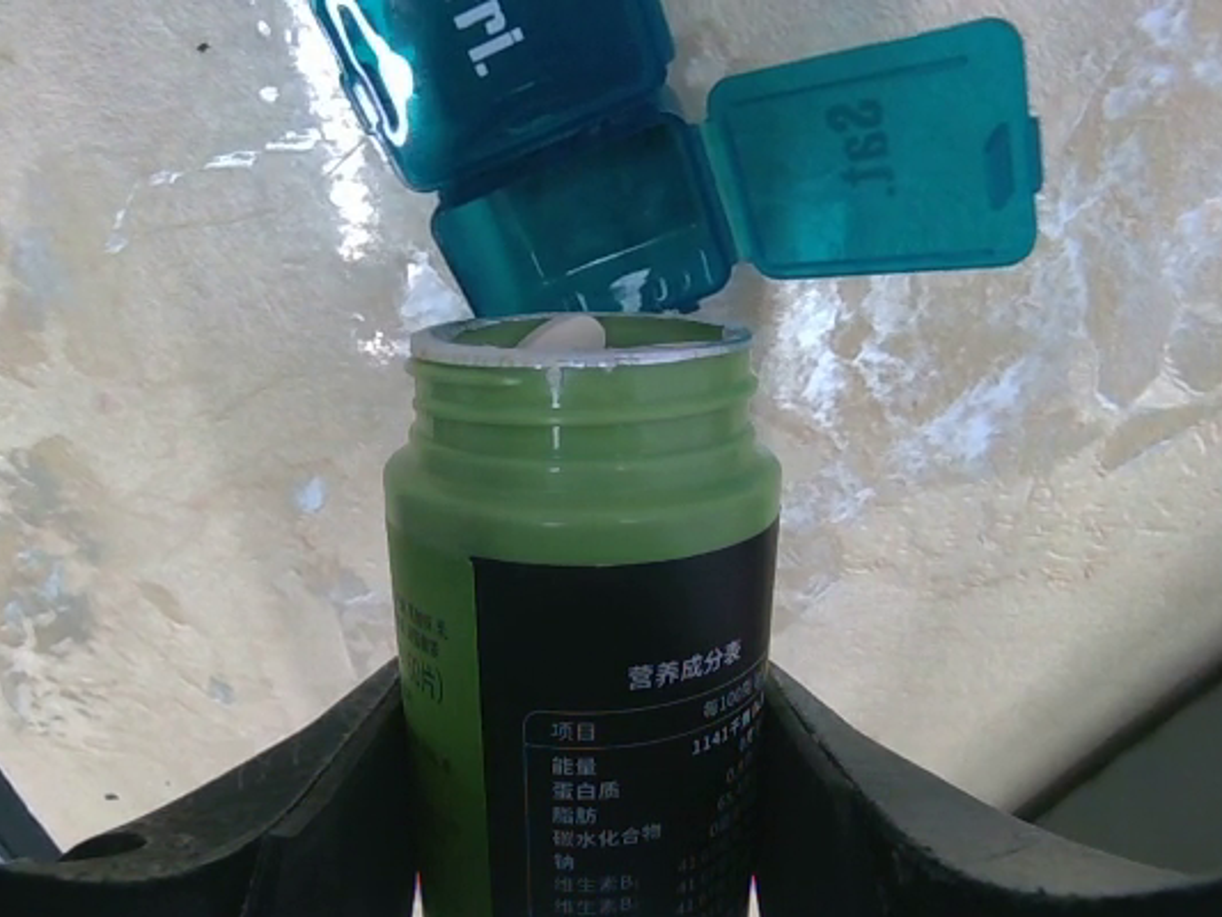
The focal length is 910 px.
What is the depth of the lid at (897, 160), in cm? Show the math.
Real size ~ 4.0 cm
Edges: (721, 196), (1036, 133)
Size in pixels = sqrt((1036 - 721)**2 + (196 - 133)**2) = 321 px
Distance from the camera = focal length * real size / size in pixels = 910 * 4.0 / 321 = 11.3 cm
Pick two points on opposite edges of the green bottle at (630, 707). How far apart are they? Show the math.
Real size ~ 4.4 cm
Edges: (406, 707), (760, 707)
Size in pixels = 760 - 406 = 354 px
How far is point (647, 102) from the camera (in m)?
0.115
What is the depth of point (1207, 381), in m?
0.166
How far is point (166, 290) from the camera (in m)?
0.155
